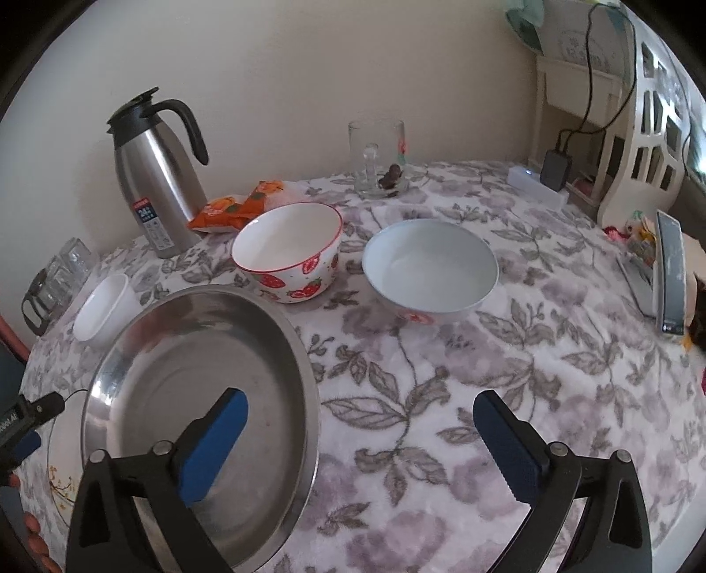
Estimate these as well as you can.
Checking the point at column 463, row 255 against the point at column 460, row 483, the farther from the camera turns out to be the point at column 463, row 255.
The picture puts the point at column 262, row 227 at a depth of 27.7cm.
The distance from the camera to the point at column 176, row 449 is 6.3cm.
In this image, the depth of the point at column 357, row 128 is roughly 30.2cm.
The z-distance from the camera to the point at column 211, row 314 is 20.7cm.
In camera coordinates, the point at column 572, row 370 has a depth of 18.3cm.
